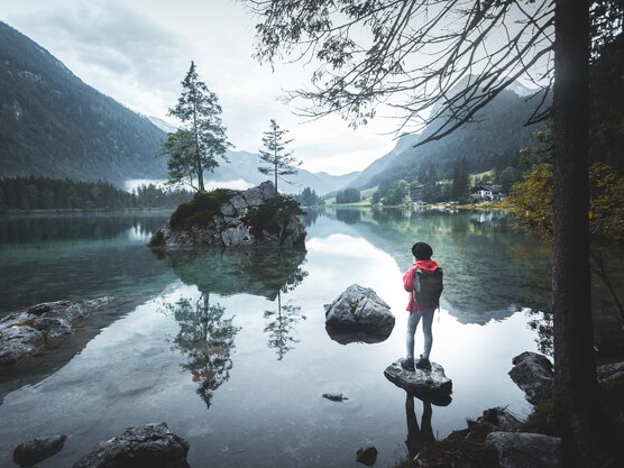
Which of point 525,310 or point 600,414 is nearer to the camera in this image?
point 600,414

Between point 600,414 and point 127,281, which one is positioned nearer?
point 600,414

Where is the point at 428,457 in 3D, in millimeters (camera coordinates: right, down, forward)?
(1690, 3264, 4801)

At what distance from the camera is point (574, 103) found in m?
4.42

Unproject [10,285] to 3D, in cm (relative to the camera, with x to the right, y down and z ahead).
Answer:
(-1696, 290, 1794)

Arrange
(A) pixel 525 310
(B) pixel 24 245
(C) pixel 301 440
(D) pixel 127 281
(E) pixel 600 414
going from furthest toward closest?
(B) pixel 24 245 > (D) pixel 127 281 > (A) pixel 525 310 > (C) pixel 301 440 > (E) pixel 600 414

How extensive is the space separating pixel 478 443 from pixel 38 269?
28.1 m

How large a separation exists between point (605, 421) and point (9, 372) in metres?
12.7

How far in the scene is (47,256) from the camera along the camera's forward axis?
28.4 meters

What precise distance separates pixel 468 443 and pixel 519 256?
2475 centimetres

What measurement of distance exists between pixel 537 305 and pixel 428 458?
1197 cm

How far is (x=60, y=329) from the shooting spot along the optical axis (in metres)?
11.1

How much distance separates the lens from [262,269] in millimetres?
22927

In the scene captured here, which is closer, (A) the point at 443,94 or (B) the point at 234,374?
(A) the point at 443,94

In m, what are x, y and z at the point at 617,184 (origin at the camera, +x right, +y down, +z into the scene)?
(8.94, -1.45, 9.74)

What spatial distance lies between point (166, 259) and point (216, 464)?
23690 millimetres

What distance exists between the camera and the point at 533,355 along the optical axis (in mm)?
8773

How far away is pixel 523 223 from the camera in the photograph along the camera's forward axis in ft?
41.5

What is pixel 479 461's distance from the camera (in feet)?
14.9

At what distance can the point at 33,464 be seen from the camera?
5297mm

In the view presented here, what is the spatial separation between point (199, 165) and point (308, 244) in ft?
55.1

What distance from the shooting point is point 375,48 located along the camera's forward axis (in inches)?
232

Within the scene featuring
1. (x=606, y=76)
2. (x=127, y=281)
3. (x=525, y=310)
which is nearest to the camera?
(x=525, y=310)
